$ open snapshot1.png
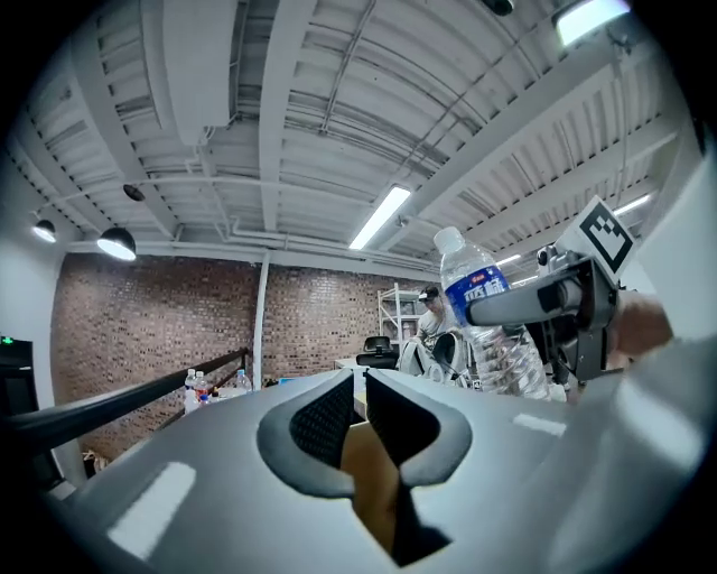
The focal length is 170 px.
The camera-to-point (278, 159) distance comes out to 142 centimeters.
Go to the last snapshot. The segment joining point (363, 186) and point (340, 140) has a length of 68 centimeters.
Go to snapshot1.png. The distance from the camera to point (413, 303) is 357 centimeters.
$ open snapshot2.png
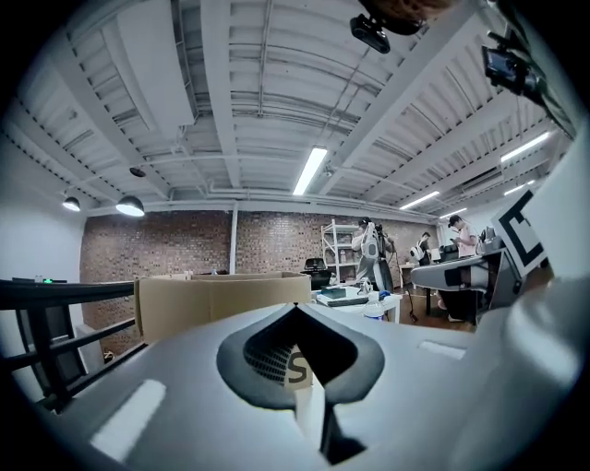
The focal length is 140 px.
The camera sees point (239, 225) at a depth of 306 centimeters.
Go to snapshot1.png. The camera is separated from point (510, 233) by 284 centimeters.
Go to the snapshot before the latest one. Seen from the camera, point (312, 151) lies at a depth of 145 centimeters.
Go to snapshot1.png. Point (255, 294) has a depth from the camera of 245 centimeters.
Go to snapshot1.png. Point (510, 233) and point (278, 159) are 433 centimeters apart.
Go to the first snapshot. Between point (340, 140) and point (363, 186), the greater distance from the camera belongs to point (363, 186).
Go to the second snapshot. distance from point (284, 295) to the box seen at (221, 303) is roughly 13 centimeters
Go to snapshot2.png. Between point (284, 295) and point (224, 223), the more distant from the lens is point (224, 223).
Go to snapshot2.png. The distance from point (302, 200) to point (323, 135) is 167 centimeters.
